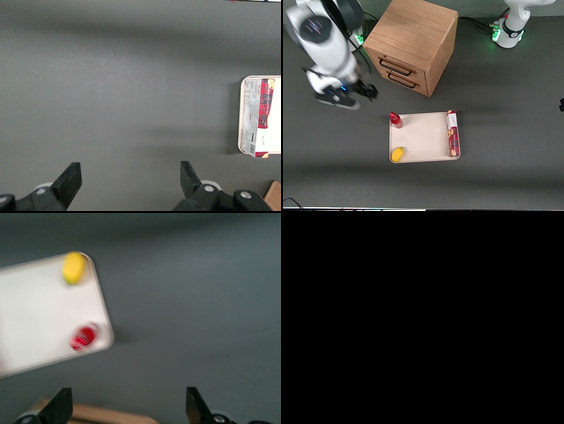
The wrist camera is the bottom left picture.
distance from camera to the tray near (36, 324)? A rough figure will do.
I'd say 54 centimeters.
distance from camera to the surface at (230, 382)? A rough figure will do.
I'd say 61 centimeters.
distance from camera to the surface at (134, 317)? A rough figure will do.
I'd say 56 centimeters.
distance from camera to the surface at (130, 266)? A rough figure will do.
I'd say 55 centimeters.
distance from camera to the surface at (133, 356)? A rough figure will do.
I'd say 57 centimeters.
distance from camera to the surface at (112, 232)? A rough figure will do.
I'd say 53 centimeters.
